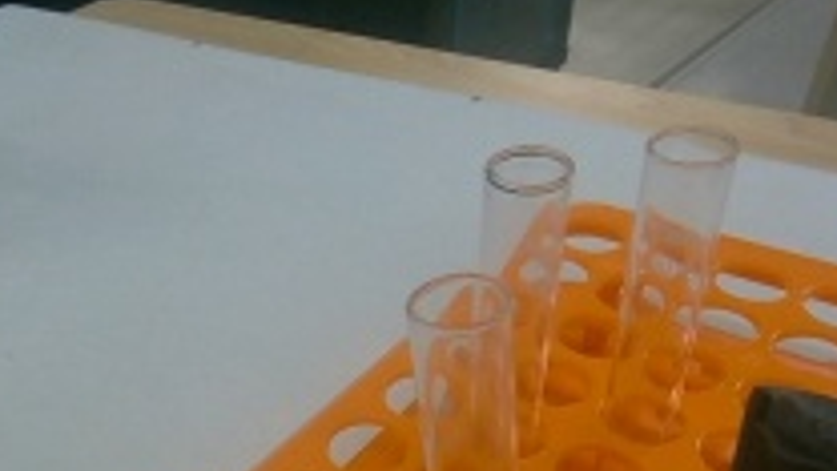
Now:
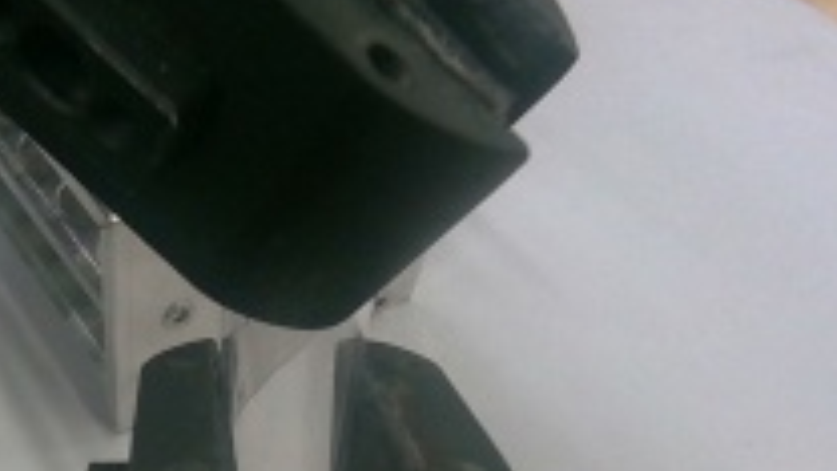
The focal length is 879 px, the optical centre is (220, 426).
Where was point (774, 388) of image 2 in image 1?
[179, 251]
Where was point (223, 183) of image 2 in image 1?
moved
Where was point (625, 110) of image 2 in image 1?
[94, 139]
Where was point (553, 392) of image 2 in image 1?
[23, 298]
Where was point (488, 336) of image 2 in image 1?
out of view
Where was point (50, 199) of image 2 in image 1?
out of view
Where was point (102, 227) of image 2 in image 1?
out of view
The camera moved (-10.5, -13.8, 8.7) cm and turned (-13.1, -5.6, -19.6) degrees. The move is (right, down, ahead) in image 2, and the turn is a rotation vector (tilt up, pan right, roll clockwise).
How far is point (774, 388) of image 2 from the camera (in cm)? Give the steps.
In image 1: (179, 251)
Lens distortion: small
Corrected for the turn = (179, 251) rotated by (13.1, 5.6, 19.6) degrees = (366, 42)
Parallax in x = 366 - 774 = -408 px
Pixels from centre = 366 - 220 = 146 px
Depth = (focal length * move right - pixels from centre * move ahead) / parallax = (879 * (-10.5) - 146 * 8.7) / (-408) = (-9229.5 - 1270.2) / (-408) = -10499.7 / (-408) = 25.7 cm
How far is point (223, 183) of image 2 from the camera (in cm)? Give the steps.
In image 1: it moved, so can't triangulate
Depth by eye ~ 5.5 cm
